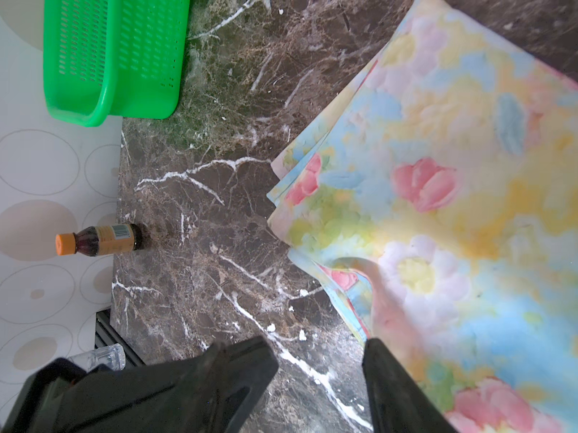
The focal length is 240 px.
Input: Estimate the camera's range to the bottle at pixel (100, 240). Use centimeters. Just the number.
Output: 37.4
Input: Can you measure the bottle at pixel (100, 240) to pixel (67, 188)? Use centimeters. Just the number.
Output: 18.1
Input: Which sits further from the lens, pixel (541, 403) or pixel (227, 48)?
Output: pixel (227, 48)
